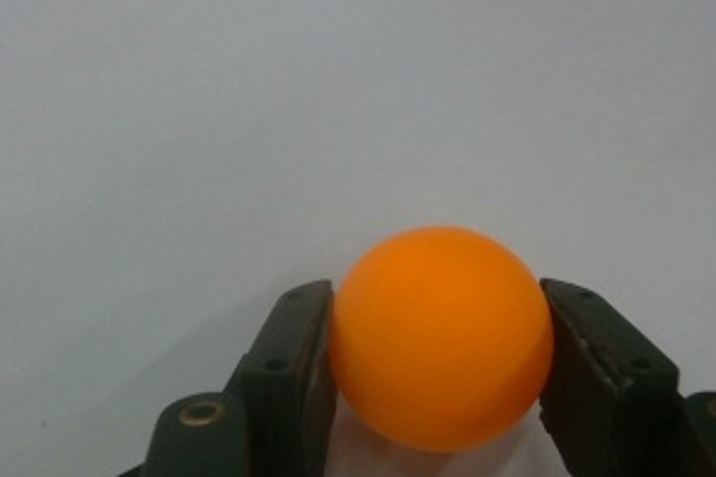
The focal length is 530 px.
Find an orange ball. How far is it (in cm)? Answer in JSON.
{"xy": [443, 337], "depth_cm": 7.5}
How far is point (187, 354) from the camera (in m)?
0.112
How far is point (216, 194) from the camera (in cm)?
13.5
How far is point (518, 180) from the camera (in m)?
0.154
